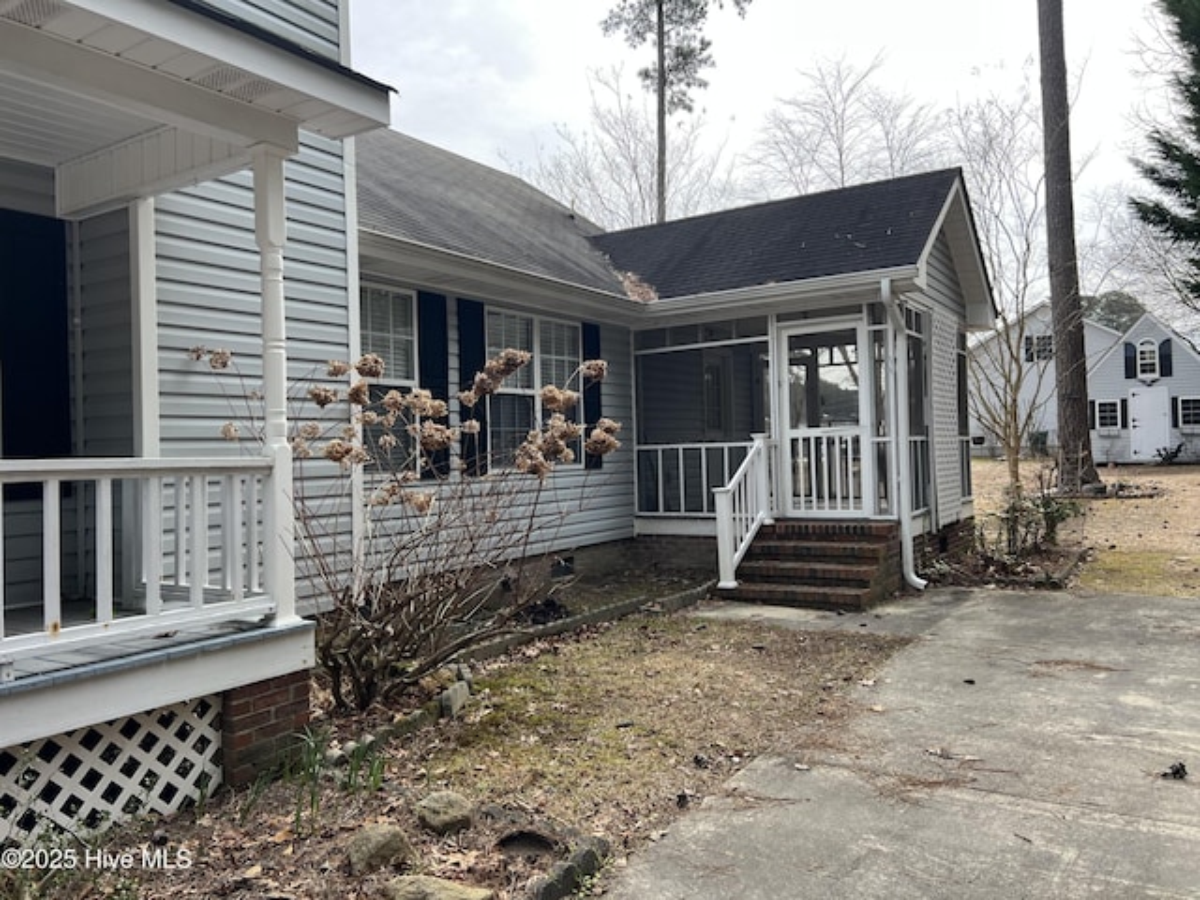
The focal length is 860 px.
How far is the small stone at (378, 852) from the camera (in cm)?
299.2
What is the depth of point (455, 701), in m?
4.922
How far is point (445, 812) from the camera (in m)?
3.332
